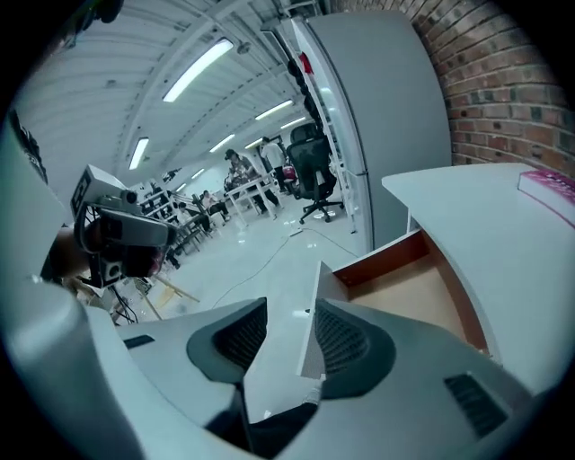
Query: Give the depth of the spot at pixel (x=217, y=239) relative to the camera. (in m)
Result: It's roughly 2.737 meters from the lens.
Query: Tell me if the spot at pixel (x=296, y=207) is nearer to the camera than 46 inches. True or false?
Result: False
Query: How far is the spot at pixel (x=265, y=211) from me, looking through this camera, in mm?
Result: Roughly 3154 millimeters from the viewpoint.
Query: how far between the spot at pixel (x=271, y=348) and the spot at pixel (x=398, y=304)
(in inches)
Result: It comes to 32.5 inches.
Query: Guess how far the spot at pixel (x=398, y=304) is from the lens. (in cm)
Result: 28.3 centimeters from the camera.
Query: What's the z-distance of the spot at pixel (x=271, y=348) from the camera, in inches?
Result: 28.6 inches from the camera.
